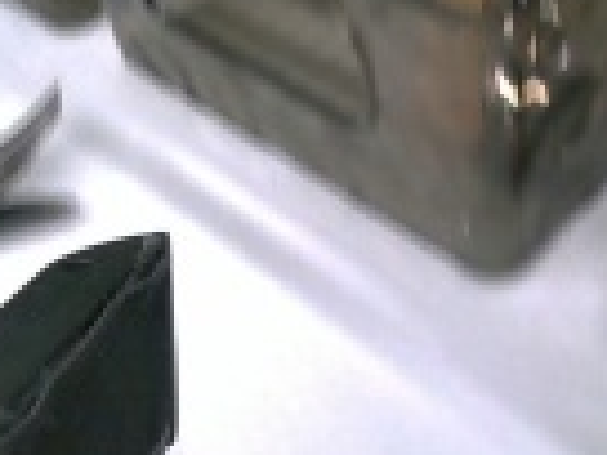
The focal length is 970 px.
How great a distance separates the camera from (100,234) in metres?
0.26

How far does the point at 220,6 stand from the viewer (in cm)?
31.3

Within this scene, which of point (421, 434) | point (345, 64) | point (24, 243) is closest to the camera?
point (421, 434)

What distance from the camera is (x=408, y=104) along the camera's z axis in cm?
20.1

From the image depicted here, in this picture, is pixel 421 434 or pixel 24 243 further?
pixel 24 243

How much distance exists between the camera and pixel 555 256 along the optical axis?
0.736ft

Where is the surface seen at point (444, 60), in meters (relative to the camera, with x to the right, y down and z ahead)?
(0.027, -0.032, 0.181)

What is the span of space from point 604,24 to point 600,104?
0.95 inches

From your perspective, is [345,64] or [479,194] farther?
[345,64]

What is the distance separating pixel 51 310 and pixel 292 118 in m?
0.17

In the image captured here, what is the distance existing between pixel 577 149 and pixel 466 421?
6.6 cm

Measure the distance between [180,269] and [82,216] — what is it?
0.118ft

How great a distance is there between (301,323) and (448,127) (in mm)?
60

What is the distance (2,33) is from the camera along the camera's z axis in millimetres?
326

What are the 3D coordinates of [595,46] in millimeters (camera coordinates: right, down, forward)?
(61, -38, 196)

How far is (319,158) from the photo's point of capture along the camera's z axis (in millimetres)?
246

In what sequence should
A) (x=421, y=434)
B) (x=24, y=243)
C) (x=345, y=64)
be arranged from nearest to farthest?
(x=421, y=434), (x=24, y=243), (x=345, y=64)

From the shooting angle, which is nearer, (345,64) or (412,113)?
(412,113)

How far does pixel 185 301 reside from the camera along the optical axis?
23.7 cm

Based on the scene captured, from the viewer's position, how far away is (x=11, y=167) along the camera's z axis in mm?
272

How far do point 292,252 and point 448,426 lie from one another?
6.2 centimetres

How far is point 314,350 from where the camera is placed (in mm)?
220

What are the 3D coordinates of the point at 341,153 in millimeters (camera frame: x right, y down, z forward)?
(10, -18, 236)
